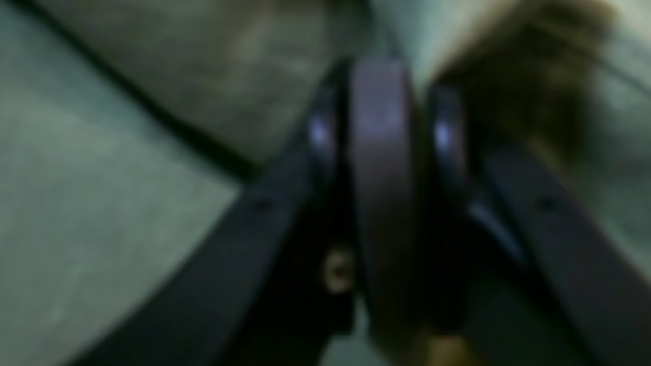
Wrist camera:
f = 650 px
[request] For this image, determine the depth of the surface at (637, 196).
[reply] 3.9 inches
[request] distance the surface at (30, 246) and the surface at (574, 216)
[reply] 4.3 inches
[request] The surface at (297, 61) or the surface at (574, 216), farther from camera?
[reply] The surface at (297, 61)
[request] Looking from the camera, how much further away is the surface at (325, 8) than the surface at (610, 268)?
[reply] 1.9 inches
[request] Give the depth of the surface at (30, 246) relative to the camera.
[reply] 5.5 inches
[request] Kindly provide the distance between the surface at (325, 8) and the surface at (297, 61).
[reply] 0.4 inches
